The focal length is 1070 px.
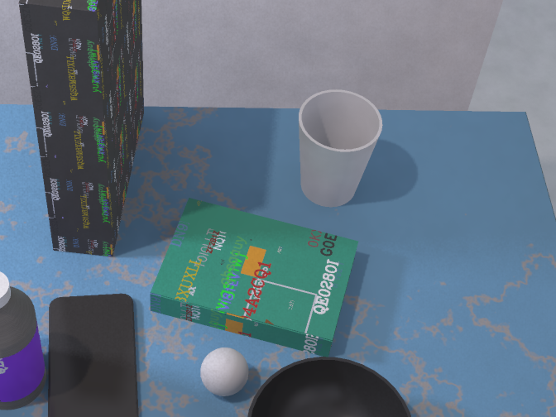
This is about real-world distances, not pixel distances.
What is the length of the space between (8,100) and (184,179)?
0.419m

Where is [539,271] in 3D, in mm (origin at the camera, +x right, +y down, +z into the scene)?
(265, 64, 1072)

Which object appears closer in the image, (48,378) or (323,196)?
(48,378)

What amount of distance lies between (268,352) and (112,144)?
238 mm

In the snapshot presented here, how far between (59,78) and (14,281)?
24.8 cm

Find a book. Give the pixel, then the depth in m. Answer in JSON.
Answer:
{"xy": [255, 277], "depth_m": 1.003}

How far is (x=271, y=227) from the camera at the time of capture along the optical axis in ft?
3.417

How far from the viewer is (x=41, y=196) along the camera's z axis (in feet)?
3.541

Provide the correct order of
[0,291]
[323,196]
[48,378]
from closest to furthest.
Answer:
[0,291] < [48,378] < [323,196]

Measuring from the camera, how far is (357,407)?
94.4 cm

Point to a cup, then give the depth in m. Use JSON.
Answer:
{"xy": [336, 130], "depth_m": 1.099}

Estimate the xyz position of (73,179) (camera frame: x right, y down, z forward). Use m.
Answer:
(-0.182, -0.026, 0.951)

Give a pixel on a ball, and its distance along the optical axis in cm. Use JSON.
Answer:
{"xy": [224, 371], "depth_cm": 92.7}

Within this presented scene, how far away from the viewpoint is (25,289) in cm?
101.0

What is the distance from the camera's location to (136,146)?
3.687 ft

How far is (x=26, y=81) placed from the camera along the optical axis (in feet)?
4.571

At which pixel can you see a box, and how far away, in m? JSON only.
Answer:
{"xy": [85, 112], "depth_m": 0.882}

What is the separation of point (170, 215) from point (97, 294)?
0.396 ft

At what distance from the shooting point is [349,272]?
1016 millimetres

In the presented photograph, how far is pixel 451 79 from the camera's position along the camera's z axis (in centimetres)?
143.6

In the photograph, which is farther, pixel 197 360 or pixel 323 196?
pixel 323 196
